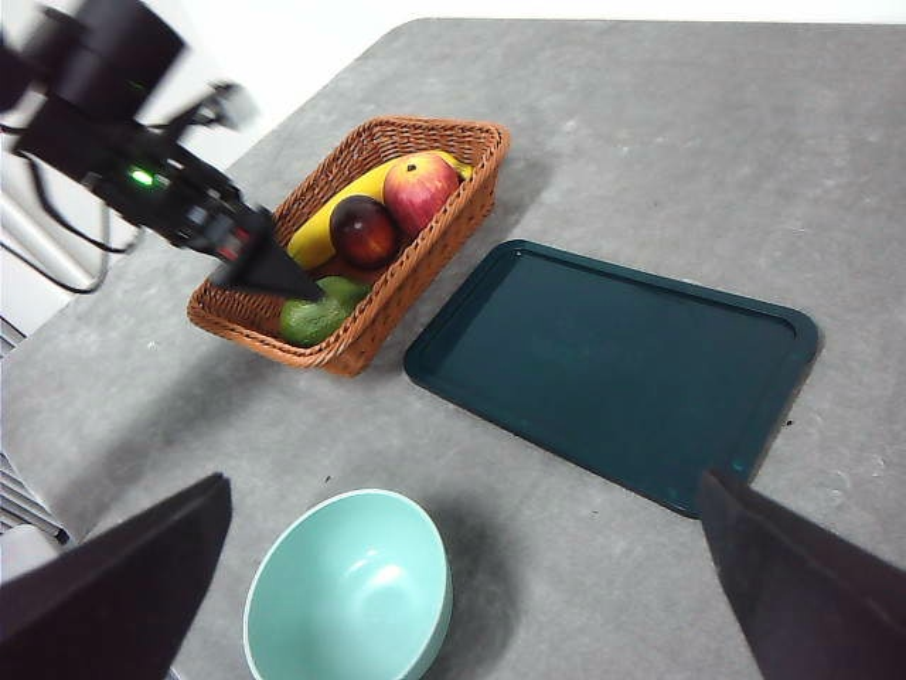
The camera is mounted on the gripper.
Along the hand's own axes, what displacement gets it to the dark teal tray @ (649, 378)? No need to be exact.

13 centimeters to the right, then 11 centimeters down, then 29 centimeters forward

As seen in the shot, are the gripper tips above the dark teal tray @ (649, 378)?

no

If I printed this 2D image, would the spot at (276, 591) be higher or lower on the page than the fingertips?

lower

